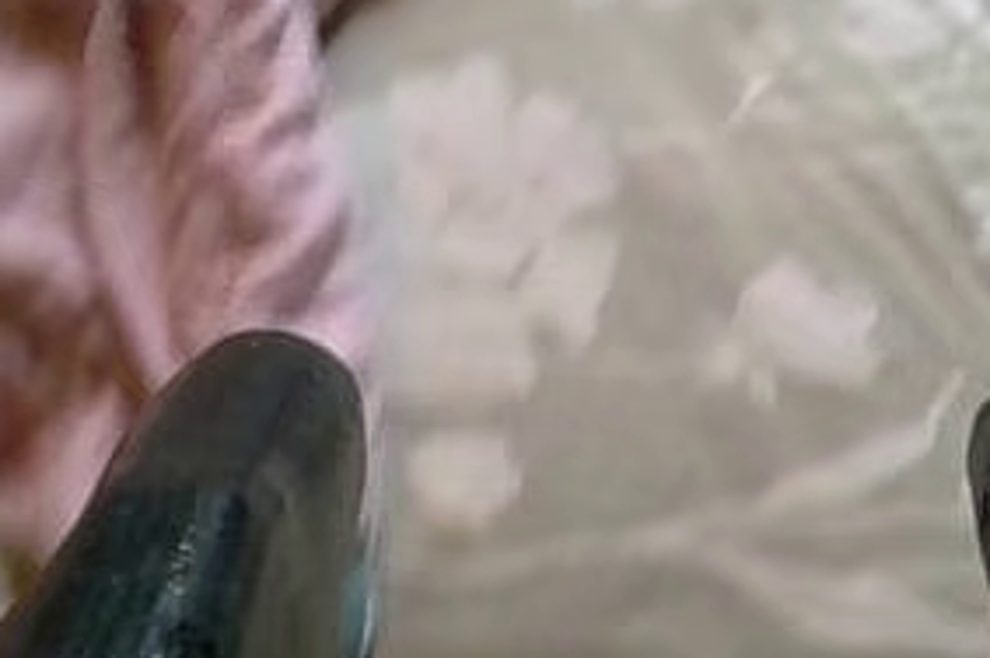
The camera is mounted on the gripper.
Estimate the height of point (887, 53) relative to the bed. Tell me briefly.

Its height is 0 mm.

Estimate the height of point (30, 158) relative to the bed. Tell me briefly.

It's 47 mm up.

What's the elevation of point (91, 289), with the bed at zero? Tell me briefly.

It's 38 mm up.

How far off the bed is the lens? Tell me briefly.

It's 346 mm up.

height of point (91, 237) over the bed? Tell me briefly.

It's 41 mm up.

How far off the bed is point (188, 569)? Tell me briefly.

It's 280 mm up.

